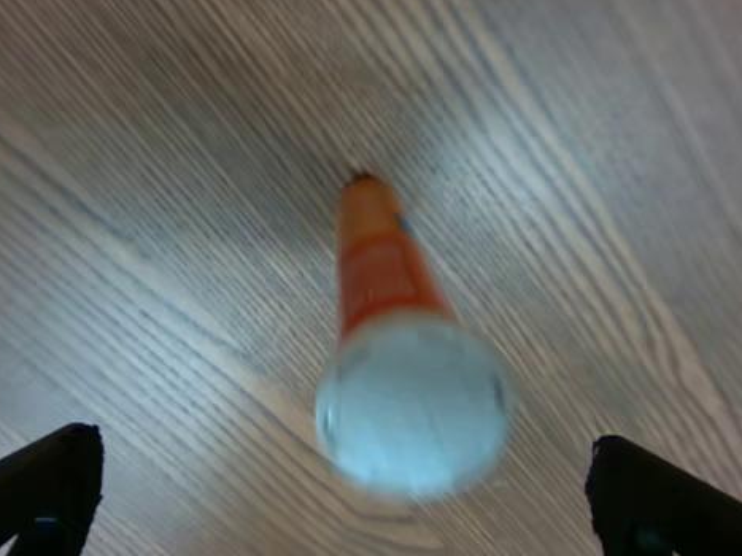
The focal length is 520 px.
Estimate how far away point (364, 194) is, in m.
0.193
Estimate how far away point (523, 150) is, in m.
0.205
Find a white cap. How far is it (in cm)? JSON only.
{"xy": [413, 396], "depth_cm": 8.7}
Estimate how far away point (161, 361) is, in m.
0.238
